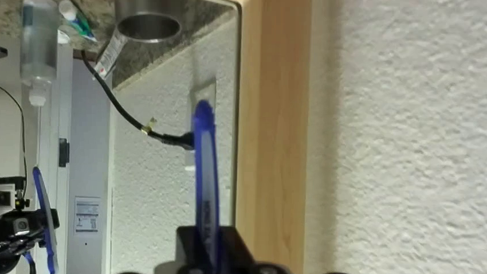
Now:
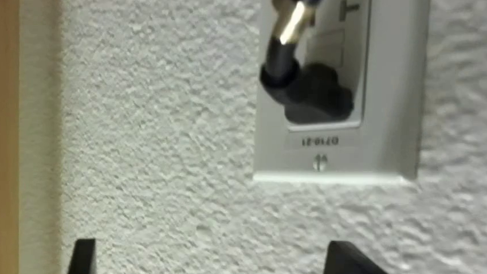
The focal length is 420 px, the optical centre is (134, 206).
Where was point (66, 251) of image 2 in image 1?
[341, 221]
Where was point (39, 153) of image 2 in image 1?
[313, 133]
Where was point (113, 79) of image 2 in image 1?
[406, 56]
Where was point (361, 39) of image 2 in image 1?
out of view
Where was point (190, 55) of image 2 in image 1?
out of view
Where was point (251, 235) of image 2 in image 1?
out of view
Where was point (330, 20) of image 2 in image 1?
out of view
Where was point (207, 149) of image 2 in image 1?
out of view
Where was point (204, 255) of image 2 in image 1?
out of view
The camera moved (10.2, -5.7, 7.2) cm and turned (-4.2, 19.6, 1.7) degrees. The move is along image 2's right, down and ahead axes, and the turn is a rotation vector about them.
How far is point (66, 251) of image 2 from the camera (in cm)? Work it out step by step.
Same point in image 1: (341, 221)
Lens distortion: small
Corrected for the turn = (341, 221) rotated by (4.2, -19.6, -1.7) degrees = (183, 186)
Parallax in x = 183 - 66 = 117 px
Pixels from centre = 183 - 134 = 49 px
Depth = (focal length * move right - pixels from centre * move ahead) / parallax = (420 * 10.2 - 49 * 7.2) / 117 = (4284 - 352.8) / 117 = 3931.2 / 117 = 33.6 cm
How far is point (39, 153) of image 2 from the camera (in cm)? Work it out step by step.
Same point in image 1: (313, 133)
Lens distortion: small
Corrected for the turn = (313, 133) rotated by (4.2, -19.6, -1.7) degrees = (158, 105)
Parallax in x = 158 - 39 = 119 px
Pixels from centre = 158 - 134 = 24 px
Depth = (focal length * move right - pixels from centre * move ahead) / parallax = (420 * 10.2 - 24 * 7.2) / 119 = (4284 - 172.8) / 119 = 4111.2 / 119 = 34.5 cm
